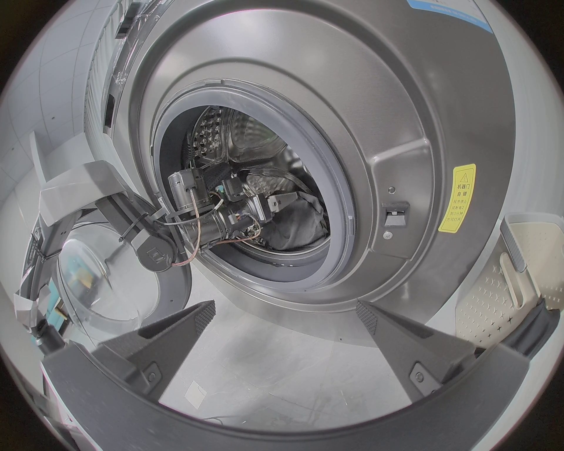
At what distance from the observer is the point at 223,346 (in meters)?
0.47

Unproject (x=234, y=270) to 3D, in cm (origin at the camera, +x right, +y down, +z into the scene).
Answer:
(-10.3, 9.7, 31.3)

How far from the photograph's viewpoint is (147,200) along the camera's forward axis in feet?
0.87

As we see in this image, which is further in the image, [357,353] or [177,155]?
[357,353]

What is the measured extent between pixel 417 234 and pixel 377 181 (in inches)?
2.35

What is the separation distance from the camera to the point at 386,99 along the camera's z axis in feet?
0.20

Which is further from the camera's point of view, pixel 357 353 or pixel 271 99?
pixel 357 353

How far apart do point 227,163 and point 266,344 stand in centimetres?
64.0

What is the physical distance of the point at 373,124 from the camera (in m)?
0.08

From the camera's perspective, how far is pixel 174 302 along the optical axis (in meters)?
0.33

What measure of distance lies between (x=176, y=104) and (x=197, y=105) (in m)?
0.03

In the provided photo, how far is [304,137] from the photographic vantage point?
0.312 feet

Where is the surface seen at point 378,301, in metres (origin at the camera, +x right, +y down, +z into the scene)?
(0.132, 0.105, 0.176)

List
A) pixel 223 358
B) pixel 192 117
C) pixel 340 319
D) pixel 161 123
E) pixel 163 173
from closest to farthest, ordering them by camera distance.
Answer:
pixel 161 123
pixel 192 117
pixel 163 173
pixel 340 319
pixel 223 358

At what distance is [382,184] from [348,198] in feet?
0.09

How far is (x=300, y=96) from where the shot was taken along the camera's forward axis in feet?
0.27

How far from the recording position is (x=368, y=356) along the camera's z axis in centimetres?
31.3

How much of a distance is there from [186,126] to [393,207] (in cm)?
26.6

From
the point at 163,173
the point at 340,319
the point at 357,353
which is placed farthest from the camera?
the point at 357,353

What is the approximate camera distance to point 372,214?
11.5 cm

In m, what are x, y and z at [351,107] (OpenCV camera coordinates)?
(0.043, -0.073, 0.076)

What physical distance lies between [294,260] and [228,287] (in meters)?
0.25

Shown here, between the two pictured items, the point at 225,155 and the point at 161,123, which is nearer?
the point at 161,123
